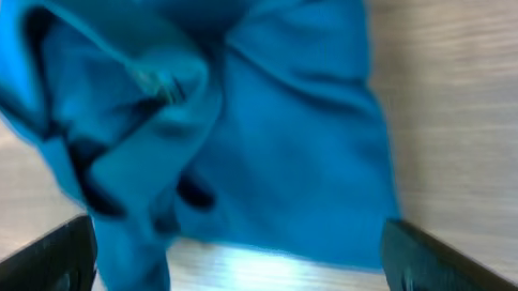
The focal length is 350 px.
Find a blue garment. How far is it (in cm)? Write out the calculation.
Location: (174, 75)
Edges: (16, 131), (364, 84)
Size in the image = sqrt((364 - 16)^2 + (131 - 84)^2) = 351 px
Real size: about 21.0 cm
Distance = focal length * real size / size in the image = 350 * 21.0 / 351 = 20.9 cm
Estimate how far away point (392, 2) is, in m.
0.20
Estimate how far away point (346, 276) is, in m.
0.26
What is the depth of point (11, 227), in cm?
47.8
